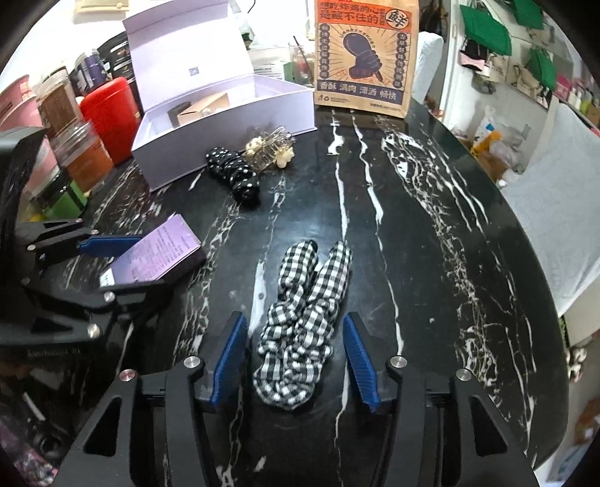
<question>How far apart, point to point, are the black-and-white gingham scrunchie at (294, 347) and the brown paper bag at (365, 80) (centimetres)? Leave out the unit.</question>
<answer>36.8</answer>
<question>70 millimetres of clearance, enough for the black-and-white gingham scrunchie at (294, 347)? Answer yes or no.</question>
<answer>Yes</answer>
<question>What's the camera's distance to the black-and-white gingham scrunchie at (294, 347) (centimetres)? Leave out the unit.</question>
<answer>10.2</answer>
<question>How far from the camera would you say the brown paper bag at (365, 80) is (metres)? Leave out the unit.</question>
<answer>0.266</answer>
